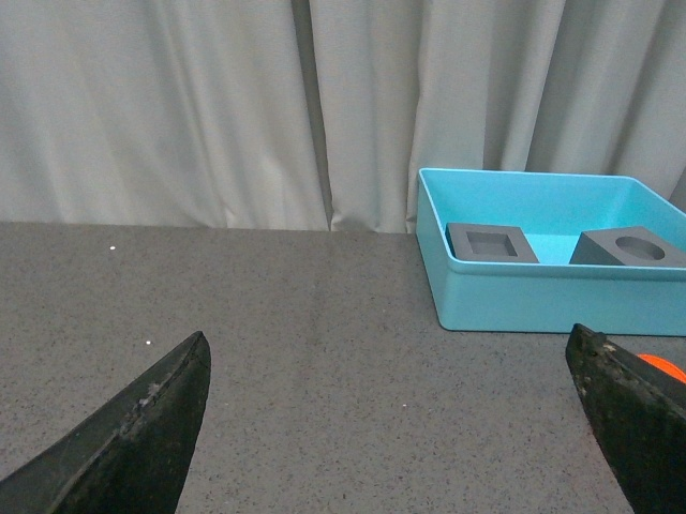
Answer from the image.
Prompt: How far left or right should I steer the arm to line up with the box at column 551, row 295?
Response: 212 mm to the right

Prompt: If the end effector travels 500 mm straight along where it's pointed, does it stop short of the box at column 551, row 295? Answer yes or no.
Response: No

